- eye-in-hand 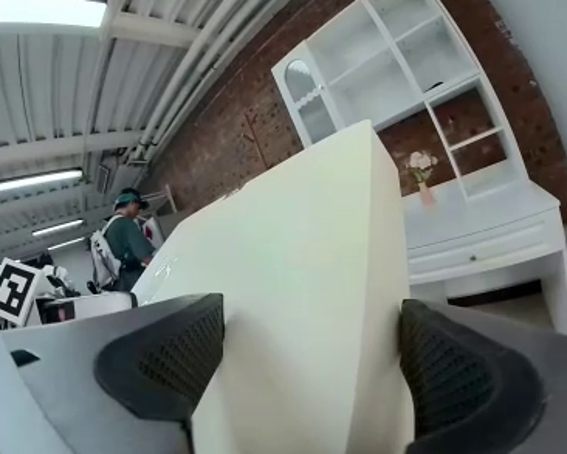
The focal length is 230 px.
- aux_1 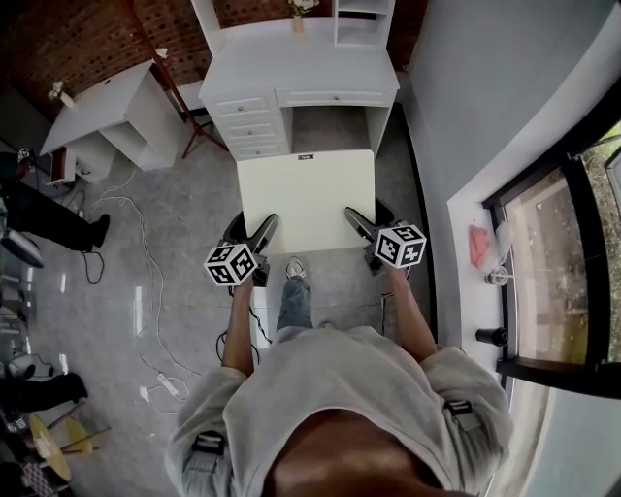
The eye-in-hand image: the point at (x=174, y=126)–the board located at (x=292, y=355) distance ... 10.5 feet.
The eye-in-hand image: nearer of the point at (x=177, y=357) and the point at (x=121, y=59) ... The point at (x=177, y=357).
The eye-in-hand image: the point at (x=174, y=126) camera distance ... 8.8 feet.
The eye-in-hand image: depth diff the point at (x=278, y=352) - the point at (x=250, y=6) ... -3.9 feet.
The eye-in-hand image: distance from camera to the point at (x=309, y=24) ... 4.3 feet.
